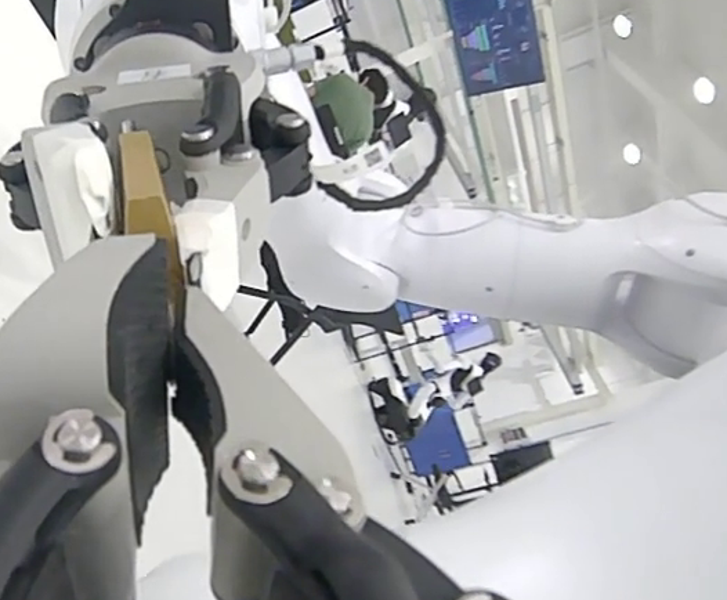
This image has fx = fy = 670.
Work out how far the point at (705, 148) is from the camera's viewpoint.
The depth is 598.3cm.
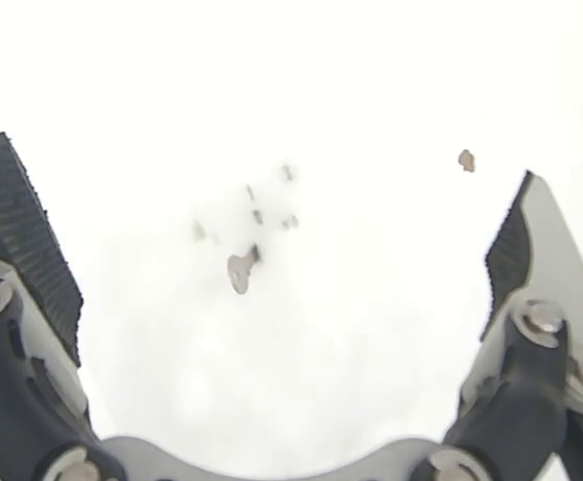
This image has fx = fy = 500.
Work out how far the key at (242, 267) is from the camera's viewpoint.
The depth is 26.8cm.
